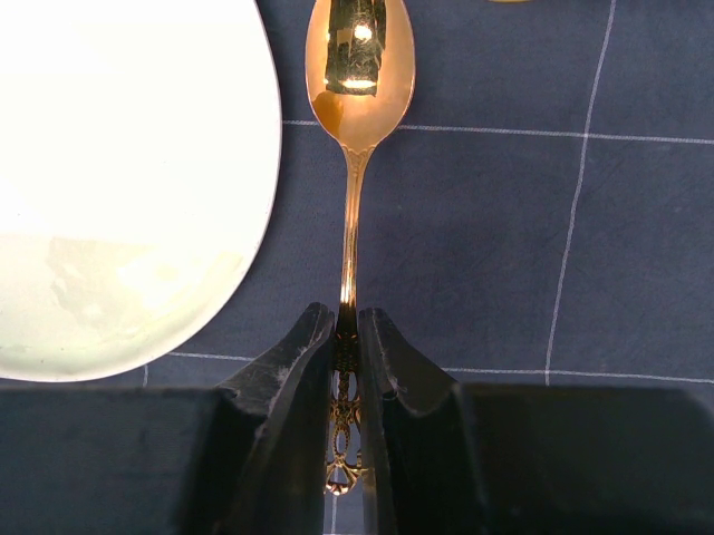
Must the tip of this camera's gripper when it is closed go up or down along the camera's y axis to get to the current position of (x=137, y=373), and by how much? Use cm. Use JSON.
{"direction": "down", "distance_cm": 3.0}

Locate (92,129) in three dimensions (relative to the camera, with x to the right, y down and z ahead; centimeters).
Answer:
(-9.9, -5.1, 16.4)

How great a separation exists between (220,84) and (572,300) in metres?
0.160

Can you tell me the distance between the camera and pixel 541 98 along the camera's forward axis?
160 mm

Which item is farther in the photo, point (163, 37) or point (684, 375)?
point (684, 375)

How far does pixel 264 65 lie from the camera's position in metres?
0.153

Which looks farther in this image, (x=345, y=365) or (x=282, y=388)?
(x=345, y=365)

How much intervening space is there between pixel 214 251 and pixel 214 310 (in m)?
0.023

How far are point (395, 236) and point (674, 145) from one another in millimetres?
109

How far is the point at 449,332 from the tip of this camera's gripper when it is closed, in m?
0.054

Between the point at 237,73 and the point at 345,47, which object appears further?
the point at 237,73

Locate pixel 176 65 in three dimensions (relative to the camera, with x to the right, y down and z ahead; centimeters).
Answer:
(-6.4, -7.2, 15.7)

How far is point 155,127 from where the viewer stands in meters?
0.162

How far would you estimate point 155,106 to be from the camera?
0.160 metres

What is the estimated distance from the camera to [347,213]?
138 millimetres

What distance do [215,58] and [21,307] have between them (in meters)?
0.131

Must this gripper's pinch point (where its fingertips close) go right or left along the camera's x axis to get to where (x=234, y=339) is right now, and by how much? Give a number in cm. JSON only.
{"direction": "left", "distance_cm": 4.8}

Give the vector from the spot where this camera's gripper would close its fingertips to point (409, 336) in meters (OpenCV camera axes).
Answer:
(0.026, 0.011, 0.034)

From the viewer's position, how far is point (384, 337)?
0.110 m

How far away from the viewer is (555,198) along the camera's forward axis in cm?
16.8

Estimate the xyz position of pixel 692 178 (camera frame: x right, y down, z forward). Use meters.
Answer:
(0.128, -0.032, 0.165)

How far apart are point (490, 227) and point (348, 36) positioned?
0.089 meters

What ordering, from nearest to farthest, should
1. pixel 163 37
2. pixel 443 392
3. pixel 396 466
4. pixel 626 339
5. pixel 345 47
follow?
pixel 396 466
pixel 443 392
pixel 345 47
pixel 163 37
pixel 626 339

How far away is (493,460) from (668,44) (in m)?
0.184

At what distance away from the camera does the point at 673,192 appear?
16.6 cm

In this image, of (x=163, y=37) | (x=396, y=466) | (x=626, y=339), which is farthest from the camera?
(x=626, y=339)

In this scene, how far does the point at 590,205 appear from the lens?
0.168 metres
